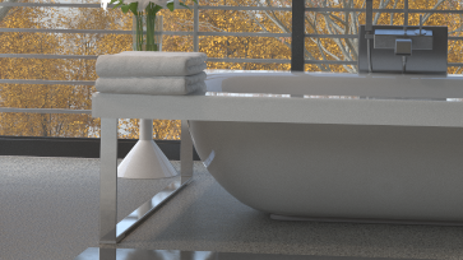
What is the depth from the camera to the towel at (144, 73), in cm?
389.8
